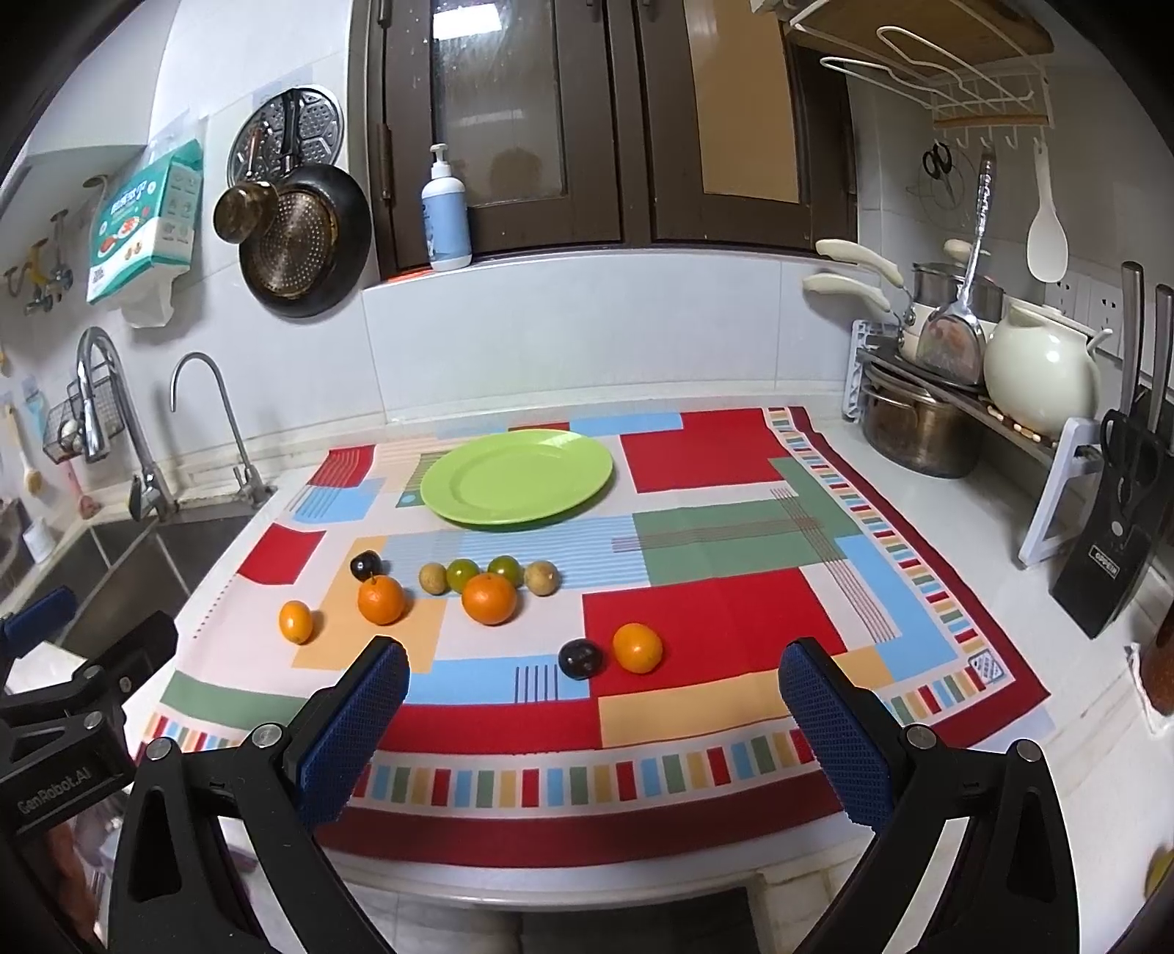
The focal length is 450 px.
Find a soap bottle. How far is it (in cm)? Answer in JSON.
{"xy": [446, 216], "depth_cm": 48.0}
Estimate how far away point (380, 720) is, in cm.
8.8
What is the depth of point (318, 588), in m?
0.368
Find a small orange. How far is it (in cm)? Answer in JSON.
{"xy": [486, 597], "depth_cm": 31.5}
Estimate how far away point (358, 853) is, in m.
0.169
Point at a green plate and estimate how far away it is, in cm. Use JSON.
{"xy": [519, 475], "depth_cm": 52.3}
